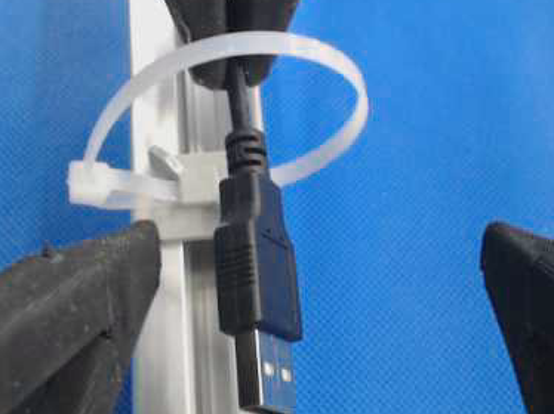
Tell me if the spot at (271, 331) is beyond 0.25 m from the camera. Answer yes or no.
no
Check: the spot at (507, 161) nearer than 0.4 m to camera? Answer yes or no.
yes
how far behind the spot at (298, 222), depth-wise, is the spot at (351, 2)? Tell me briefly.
By about 0.036 m.
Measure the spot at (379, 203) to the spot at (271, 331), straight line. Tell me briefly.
Close to 0.095 m.
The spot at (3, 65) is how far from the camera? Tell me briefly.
Somewhere near 0.243 m.
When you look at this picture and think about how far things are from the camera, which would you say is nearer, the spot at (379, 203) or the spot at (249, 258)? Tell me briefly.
The spot at (249, 258) is in front.
